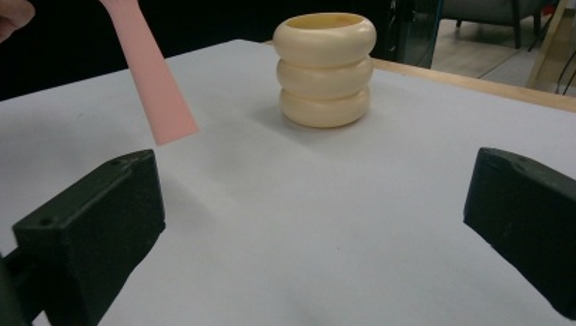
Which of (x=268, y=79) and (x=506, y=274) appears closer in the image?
(x=506, y=274)

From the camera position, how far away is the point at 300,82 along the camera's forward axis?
0.303 metres

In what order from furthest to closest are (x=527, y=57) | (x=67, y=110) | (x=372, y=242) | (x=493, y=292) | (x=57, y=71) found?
(x=527, y=57), (x=57, y=71), (x=67, y=110), (x=372, y=242), (x=493, y=292)

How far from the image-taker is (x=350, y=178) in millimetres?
258

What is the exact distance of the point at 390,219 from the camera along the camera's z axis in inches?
8.50

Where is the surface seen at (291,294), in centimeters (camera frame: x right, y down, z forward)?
(0.2, 7.5, 17.5)

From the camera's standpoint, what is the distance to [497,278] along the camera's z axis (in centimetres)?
17.2

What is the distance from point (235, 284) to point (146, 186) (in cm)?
12.1

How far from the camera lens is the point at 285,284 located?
18.1cm

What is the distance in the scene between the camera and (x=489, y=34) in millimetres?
3196

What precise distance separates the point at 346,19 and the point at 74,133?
33.9cm

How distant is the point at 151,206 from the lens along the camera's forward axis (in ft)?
0.278

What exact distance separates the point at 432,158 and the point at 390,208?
80 mm

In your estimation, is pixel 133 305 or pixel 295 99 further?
pixel 295 99

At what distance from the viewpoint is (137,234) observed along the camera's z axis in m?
0.078

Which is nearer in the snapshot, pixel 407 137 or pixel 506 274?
pixel 506 274

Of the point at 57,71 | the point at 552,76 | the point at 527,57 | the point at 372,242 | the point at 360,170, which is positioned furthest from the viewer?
the point at 527,57

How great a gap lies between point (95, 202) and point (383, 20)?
1.650 meters

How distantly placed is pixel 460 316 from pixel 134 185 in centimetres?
16.8

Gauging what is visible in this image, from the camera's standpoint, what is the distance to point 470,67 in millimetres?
2437

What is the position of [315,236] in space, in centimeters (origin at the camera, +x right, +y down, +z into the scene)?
(1.9, 5.0, 20.9)

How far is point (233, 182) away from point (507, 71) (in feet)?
9.018

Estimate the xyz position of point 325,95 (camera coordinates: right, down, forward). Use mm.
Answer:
(37, -67, 304)
